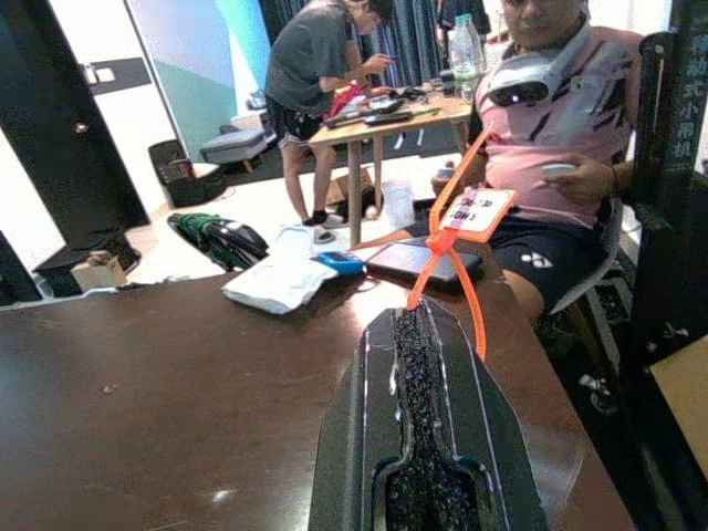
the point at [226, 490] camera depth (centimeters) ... 35.5
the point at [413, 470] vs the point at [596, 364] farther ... point at [596, 364]
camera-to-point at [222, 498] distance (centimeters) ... 34.9
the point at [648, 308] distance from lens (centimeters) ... 91.5
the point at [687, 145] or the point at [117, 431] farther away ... point at [687, 145]
